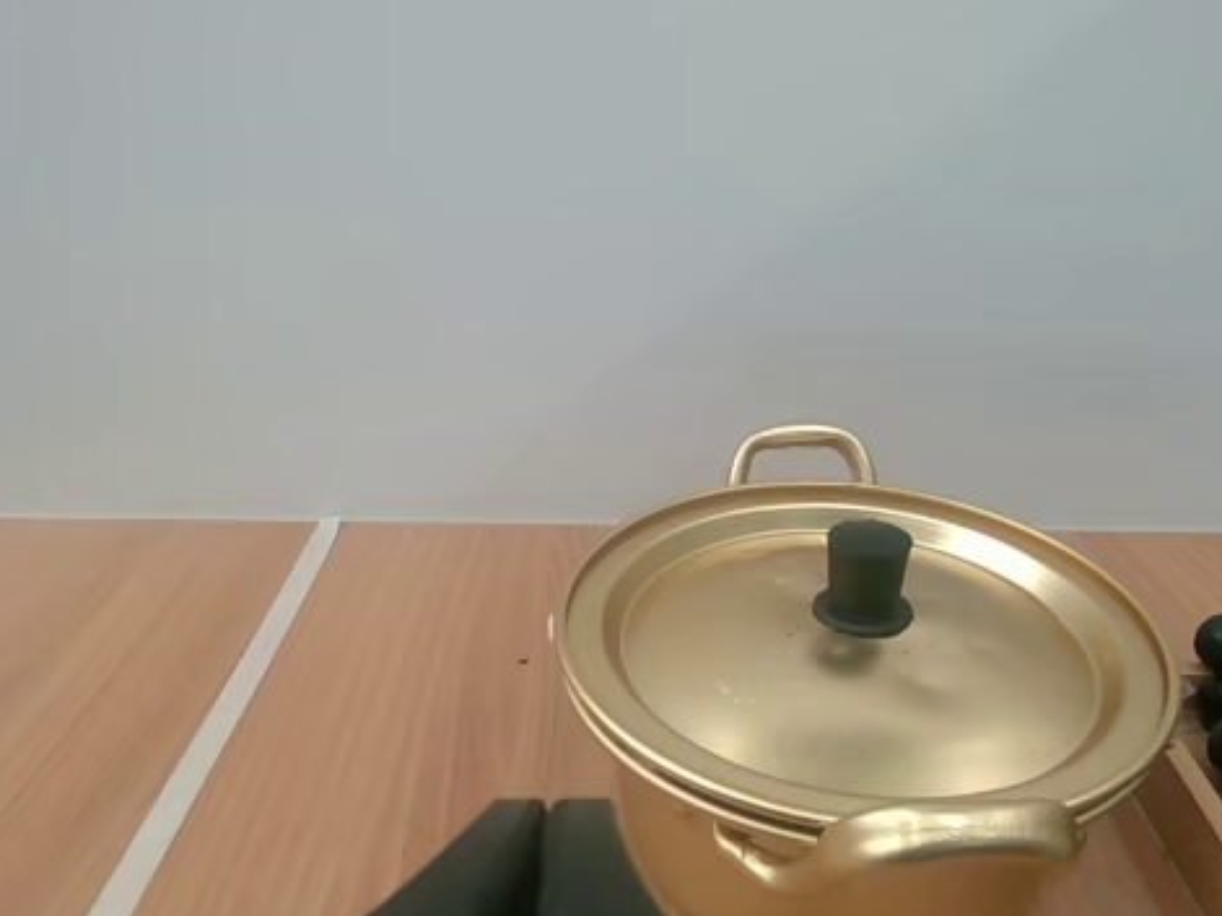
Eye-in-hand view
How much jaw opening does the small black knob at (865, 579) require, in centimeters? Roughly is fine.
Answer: Maybe 2 centimeters.
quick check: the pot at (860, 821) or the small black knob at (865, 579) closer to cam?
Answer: It's the pot.
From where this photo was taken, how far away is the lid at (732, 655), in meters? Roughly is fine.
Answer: 0.27 meters from the camera.
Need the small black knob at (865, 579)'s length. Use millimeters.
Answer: Around 33 millimeters long.
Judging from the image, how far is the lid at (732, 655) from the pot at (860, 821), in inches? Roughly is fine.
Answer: 3 inches or so.
